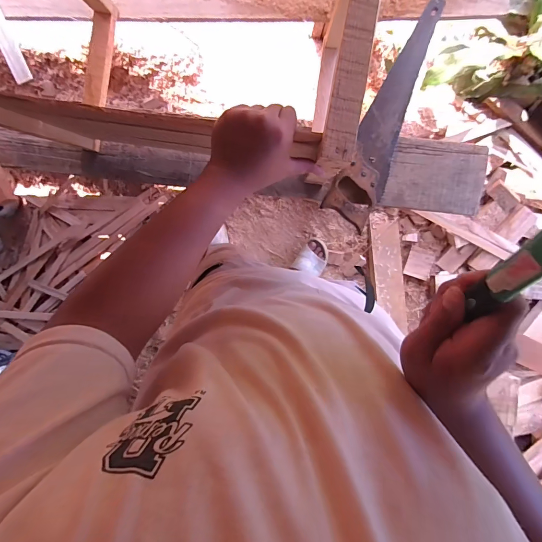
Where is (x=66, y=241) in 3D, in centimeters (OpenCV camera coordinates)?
(-78.3, -12.2, 138.4)

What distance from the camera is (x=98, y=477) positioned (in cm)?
20.4

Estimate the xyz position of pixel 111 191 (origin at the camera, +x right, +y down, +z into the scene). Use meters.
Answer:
(-0.613, -0.313, 1.360)

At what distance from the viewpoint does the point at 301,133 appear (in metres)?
0.428

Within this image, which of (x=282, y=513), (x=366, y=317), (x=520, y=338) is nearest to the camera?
(x=282, y=513)

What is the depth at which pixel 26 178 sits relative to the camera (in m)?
1.324

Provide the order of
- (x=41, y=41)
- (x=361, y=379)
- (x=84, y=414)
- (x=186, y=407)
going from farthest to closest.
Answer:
(x=41, y=41), (x=361, y=379), (x=84, y=414), (x=186, y=407)

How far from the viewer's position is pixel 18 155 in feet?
2.442

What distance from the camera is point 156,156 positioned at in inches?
28.88

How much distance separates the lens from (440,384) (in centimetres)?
26.3

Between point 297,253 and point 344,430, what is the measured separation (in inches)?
45.39

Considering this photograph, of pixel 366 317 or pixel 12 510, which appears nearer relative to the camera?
pixel 12 510

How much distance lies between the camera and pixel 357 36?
1.244ft

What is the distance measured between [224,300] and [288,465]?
13.54 inches

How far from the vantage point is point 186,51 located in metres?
1.052

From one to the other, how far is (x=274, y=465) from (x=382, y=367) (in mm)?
158

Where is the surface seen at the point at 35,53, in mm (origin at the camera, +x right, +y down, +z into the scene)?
(-663, -619, 991)

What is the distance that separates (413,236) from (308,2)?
90.2 cm

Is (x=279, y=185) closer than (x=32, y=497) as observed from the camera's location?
No

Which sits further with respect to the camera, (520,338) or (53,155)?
(520,338)

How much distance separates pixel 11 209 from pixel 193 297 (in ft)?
4.090

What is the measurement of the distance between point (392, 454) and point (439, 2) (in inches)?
33.36

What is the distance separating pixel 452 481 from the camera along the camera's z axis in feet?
0.747
